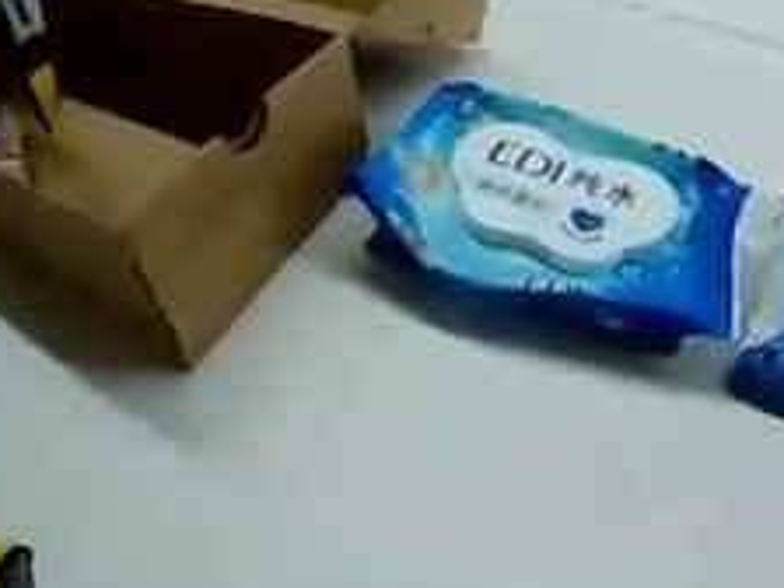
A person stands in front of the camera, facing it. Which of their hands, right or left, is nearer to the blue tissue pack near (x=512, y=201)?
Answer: Left
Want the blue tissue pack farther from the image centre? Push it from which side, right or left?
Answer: Left
